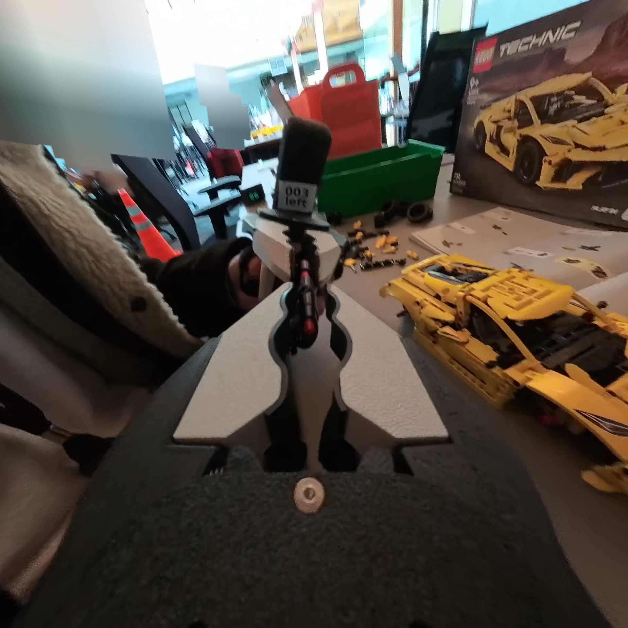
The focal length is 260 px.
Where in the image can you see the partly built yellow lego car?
(503, 333)

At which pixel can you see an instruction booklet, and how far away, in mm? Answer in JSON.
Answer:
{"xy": [503, 237], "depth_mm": 421}

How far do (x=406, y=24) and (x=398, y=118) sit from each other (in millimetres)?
2803

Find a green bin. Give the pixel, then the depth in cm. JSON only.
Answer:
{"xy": [377, 176], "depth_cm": 58.1}

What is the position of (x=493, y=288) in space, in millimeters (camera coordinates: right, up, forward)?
(161, 22, 237)

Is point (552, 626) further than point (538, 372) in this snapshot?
No

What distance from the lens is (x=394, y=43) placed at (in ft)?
13.63

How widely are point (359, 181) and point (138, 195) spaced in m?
2.98

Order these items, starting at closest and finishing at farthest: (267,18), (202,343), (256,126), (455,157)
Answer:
(202,343) < (455,157) < (256,126) < (267,18)

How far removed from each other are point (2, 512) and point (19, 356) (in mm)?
101

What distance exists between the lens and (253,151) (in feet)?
10.33

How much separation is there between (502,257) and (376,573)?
442mm

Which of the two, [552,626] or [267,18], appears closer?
[552,626]

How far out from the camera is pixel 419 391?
0.07m

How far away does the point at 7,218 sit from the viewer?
0.19 m

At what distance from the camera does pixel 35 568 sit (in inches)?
6.43

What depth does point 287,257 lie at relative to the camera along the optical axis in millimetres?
159

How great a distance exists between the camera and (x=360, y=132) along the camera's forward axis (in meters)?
1.05

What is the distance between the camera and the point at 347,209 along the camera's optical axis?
627 millimetres

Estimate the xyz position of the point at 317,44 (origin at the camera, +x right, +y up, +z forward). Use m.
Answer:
(0.062, 4.871, 4.765)
